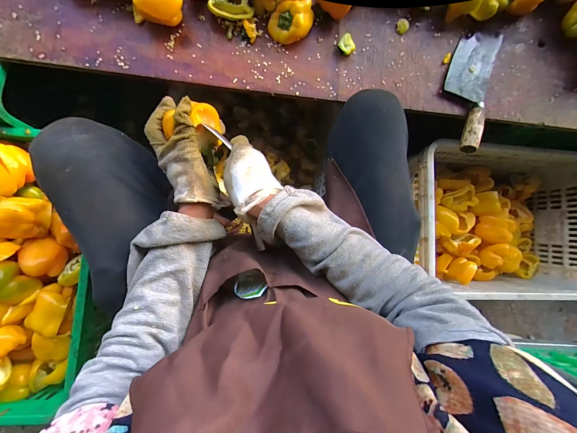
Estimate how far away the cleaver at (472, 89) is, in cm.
50.9
